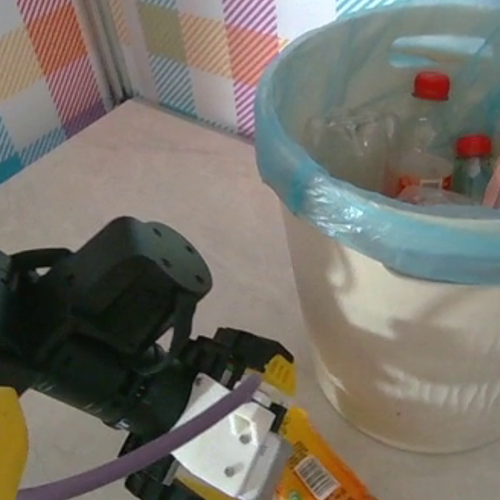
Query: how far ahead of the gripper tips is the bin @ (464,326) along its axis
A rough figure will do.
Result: Something like 23cm.
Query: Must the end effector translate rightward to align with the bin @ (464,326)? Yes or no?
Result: yes
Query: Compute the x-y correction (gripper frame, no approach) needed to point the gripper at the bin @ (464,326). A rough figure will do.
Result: Move 11cm right and 17cm down.
